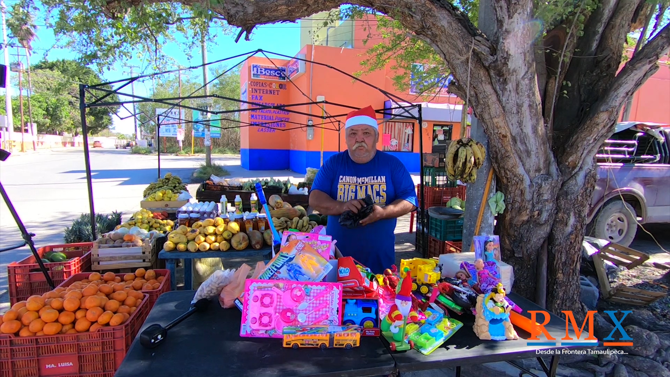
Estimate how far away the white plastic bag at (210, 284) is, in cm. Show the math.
Edges: (192, 303), (230, 269)
True span ≈ 31.7 cm
Apparent span = √((230 − 192)² + (303 − 269)²) = 51 px
Focal length ≈ 340 px
Distance = focal length × true span ÷ apparent span = 340 × 31.7 ÷ 51 = 211.3 cm
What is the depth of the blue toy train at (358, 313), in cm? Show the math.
Edges: (343, 313), (378, 313)
True span ≈ 18.2 cm
Apparent span = 378 − 343 = 35 px
Distance = focal length × true span ÷ apparent span = 340 × 18.2 ÷ 35 = 176.8 cm
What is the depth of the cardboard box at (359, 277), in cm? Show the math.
Edges: (337, 275), (373, 275)
True span ≈ 19.8 cm
Apparent span = 373 − 337 = 36 px
Distance = focal length × true span ÷ apparent span = 340 × 19.8 ÷ 36 = 187.0 cm
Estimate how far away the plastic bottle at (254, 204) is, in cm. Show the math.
Edges: (253, 192), (254, 212)
True span ≈ 27.8 cm
Apparent span = √((254 − 253)² + (212 − 192)²) = 20 px
Distance = focal length × true span ÷ apparent span = 340 × 27.8 ÷ 20 = 472.6 cm
